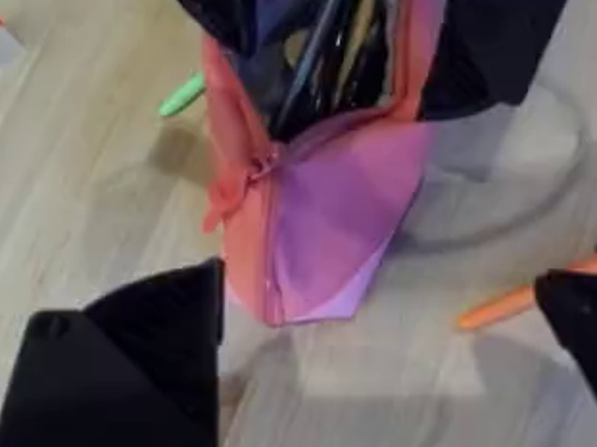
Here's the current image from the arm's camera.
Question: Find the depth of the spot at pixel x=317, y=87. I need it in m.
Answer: 0.400 m

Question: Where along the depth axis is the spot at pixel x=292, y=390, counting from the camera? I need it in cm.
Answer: 38.2 cm

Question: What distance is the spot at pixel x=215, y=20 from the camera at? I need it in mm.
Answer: 341 mm

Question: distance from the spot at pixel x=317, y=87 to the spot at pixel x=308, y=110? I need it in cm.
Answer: 1.5 cm

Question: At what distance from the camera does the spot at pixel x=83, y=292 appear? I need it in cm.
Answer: 41.4 cm

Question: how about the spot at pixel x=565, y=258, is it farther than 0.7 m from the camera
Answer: no

